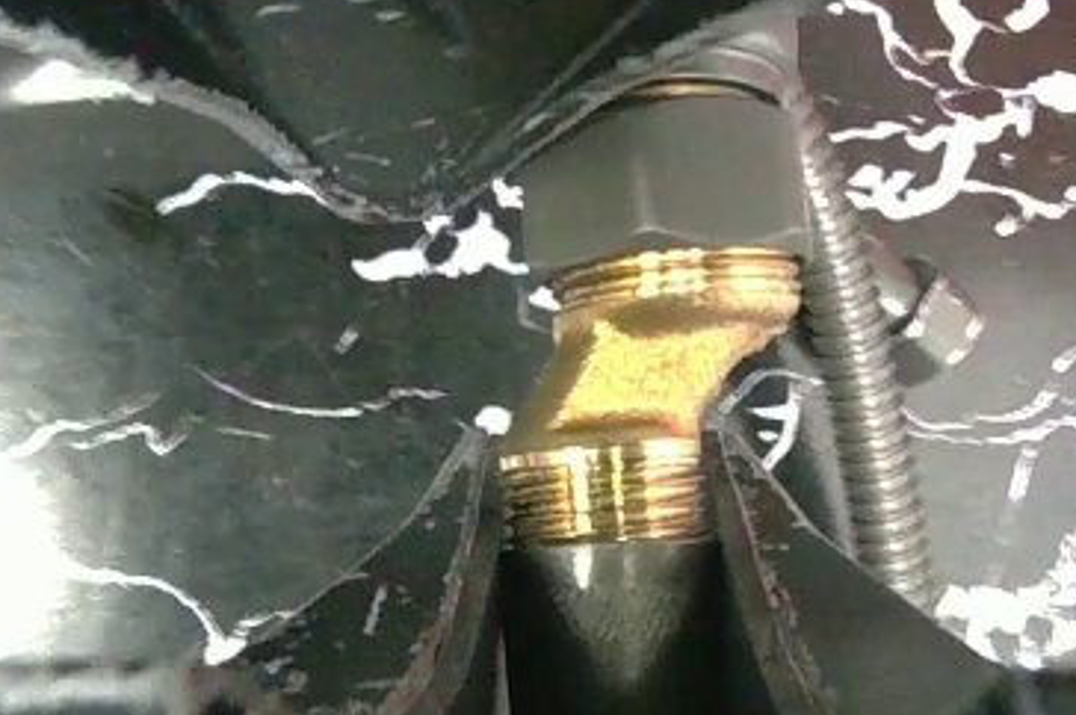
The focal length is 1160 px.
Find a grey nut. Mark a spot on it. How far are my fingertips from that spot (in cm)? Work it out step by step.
Where the fingertips would meet: pixel (621, 453), depth: about 14.9 cm
Grey nut: pixel (666, 172), depth: about 10.7 cm
Ahead = object depth - fingertip depth = 10.7 - 14.9 = -4.2 cm
Right of the fingertips: about 0.5 cm
Down from the fingertips: about -3.1 cm
Total distance = sqrt(ahead^2 + right^2 + down^2) = sqrt((-4.2)^2 + 0.5^2 + (-3.1)^2) = 5.2 cm
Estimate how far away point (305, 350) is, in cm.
19.0
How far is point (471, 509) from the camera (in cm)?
11.1
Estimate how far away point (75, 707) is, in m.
0.035
